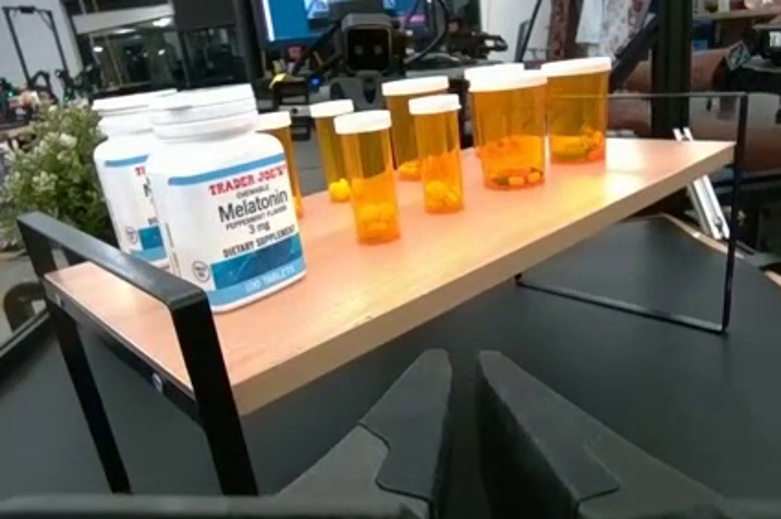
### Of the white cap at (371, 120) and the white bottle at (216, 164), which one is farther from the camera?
the white cap

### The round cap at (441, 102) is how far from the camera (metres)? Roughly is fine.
0.31 m

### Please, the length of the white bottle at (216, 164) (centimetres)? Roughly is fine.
8 cm

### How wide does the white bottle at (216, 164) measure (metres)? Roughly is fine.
0.05 m

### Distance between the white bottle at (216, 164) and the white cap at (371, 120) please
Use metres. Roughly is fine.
0.08 m

